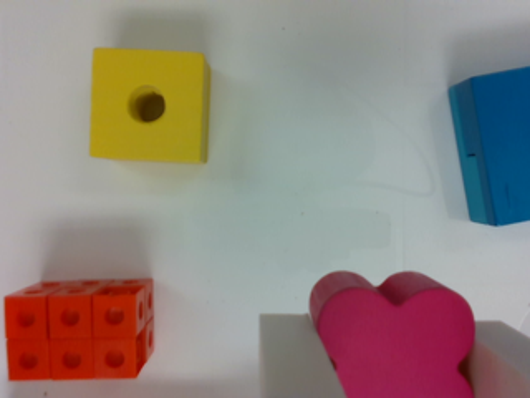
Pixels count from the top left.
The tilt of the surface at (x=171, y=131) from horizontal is 1 degree.
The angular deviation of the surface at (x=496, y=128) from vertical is 89 degrees.
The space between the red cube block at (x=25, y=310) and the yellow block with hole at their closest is 6.5 cm.
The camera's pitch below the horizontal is 87 degrees.
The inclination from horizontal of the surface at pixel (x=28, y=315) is 2 degrees.
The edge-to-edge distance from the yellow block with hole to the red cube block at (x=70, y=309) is 6.1 cm.
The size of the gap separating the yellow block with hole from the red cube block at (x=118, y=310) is 5.9 cm.
